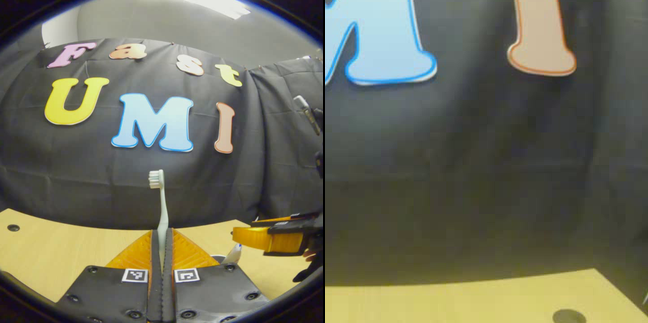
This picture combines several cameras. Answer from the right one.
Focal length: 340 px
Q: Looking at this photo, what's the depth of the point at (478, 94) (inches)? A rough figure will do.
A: 23 inches.
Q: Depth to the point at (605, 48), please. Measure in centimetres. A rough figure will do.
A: 64 centimetres.
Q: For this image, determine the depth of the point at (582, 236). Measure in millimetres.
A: 674 millimetres.
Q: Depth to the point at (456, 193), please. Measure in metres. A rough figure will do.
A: 0.59 metres.
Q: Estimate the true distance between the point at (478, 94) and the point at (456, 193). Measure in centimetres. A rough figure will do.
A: 20 centimetres.
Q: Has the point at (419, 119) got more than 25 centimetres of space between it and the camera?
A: Yes.
